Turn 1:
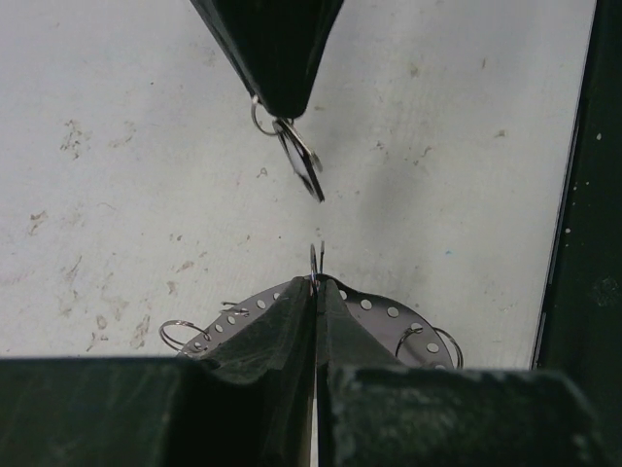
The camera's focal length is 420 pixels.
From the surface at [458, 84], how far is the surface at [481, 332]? About 15 cm
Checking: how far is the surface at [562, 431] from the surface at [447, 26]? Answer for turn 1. About 29 cm
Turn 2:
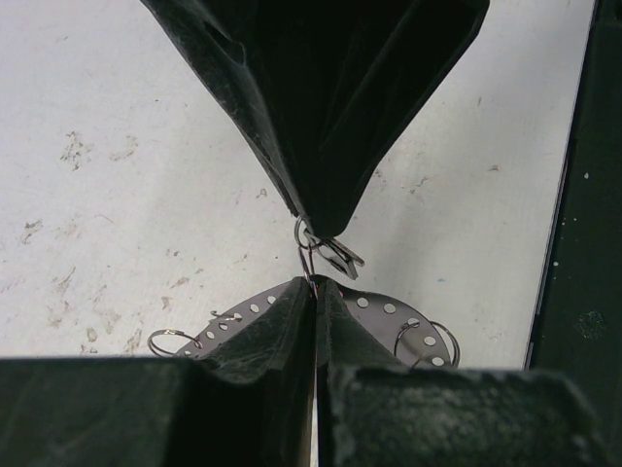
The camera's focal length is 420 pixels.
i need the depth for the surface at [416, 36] About 10 cm
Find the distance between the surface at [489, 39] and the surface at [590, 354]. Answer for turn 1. About 19 cm
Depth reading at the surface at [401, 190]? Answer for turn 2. About 26 cm
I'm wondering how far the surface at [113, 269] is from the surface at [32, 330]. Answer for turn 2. About 7 cm
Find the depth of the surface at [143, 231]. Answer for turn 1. About 30 cm
